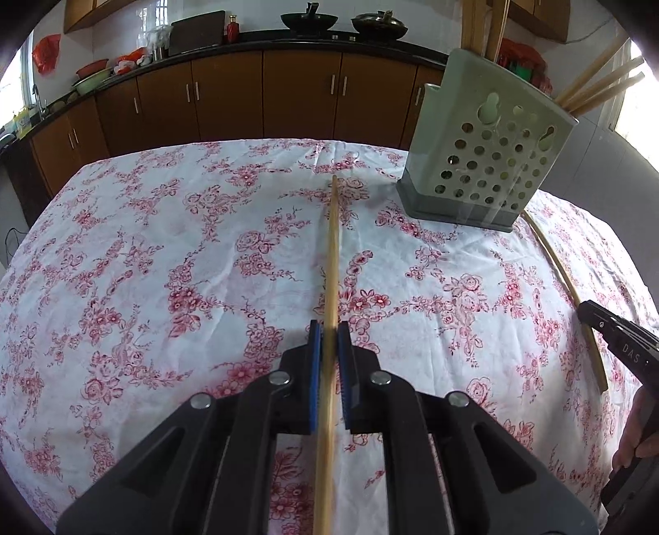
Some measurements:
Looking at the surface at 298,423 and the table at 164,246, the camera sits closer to the surface at 298,423.
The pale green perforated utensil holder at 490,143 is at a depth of 139 millimeters.
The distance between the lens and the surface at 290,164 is 232 millimeters.
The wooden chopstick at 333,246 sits 163 millimeters from the camera.
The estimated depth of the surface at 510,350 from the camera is 127 millimeters.
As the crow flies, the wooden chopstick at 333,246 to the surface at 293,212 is 46 millimeters.
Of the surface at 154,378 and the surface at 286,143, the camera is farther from the surface at 286,143.
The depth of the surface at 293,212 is 186 millimeters.
